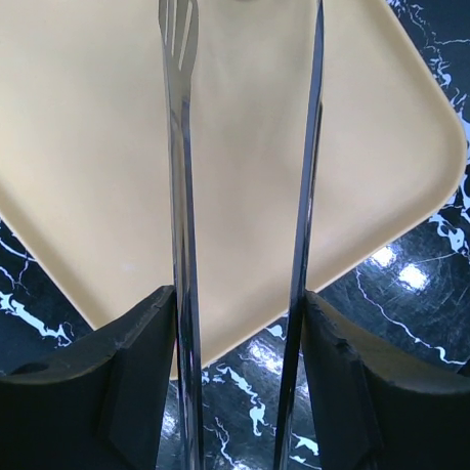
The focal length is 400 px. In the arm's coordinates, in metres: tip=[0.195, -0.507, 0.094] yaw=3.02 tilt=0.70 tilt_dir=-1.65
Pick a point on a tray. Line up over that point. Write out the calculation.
Tray: at (39, 92)
Spot straight below the gripper: (244, 261)
Offset right in the image ≈ -0.110 m
Offset up in the image ≈ 0.089 m
Image right, in the arm's axes = (cos(yaw), sin(yaw)) = (cos(3.02), sin(3.02)) = (-0.993, 0.121)
Image up, in the arm's axes = (-sin(yaw), cos(yaw)) = (-0.121, -0.993)
Move = offset right · image right + offset up · image up = -0.110 · (-0.993, 0.121) + 0.089 · (-0.121, -0.993) = (0.098, -0.102) m
Goal = tip + move = (0.195, -0.507) + (0.098, -0.102) = (0.293, -0.609) m
Distance to move = √(0.098² + (-0.102)²) = 0.141 m
Lined up before the move (within 0.02 m)? 0.141 ≥ 0.02, so no
